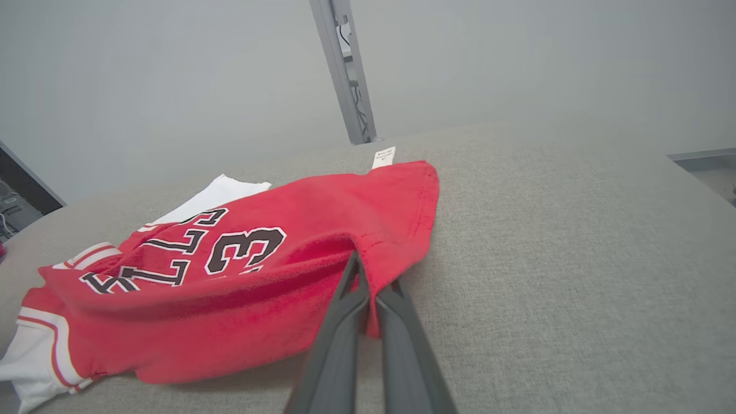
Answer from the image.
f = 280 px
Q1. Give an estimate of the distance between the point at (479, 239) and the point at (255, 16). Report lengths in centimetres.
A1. 60.4 centimetres

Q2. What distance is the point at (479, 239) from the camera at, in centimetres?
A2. 21.8 centimetres

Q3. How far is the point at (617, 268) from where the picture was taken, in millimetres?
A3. 177 millimetres

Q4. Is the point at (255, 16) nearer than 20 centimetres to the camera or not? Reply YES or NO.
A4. NO

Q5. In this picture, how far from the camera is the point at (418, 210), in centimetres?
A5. 24.3 centimetres

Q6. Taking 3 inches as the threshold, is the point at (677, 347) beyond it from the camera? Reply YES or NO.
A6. YES

